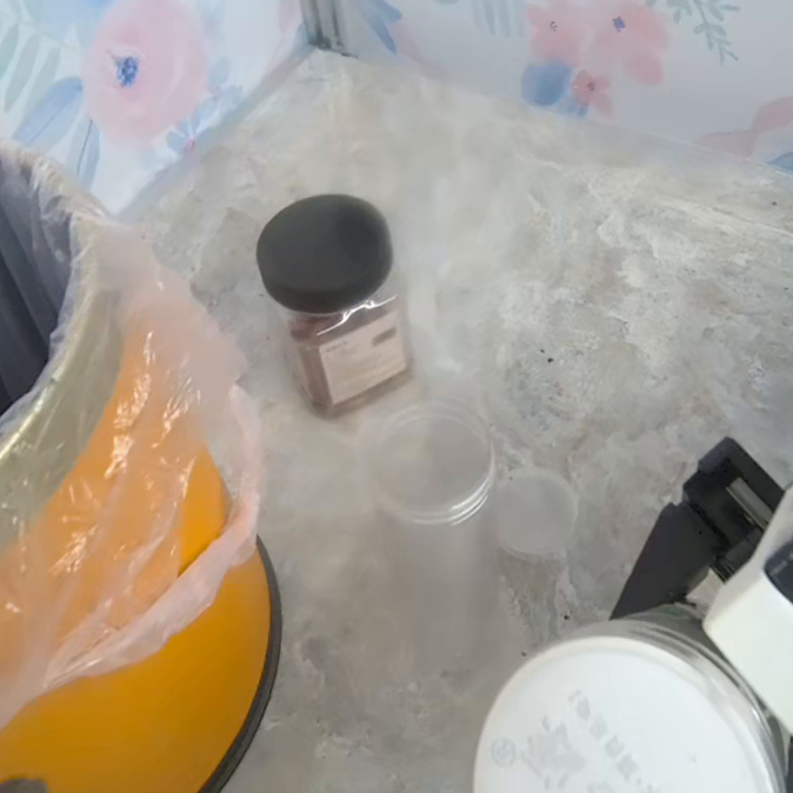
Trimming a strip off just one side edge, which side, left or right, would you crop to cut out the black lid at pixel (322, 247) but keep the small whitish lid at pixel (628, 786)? left
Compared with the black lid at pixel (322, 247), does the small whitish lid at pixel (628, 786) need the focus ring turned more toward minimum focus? yes
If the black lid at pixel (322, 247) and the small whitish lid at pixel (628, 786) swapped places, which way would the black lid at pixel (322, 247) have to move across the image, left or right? right
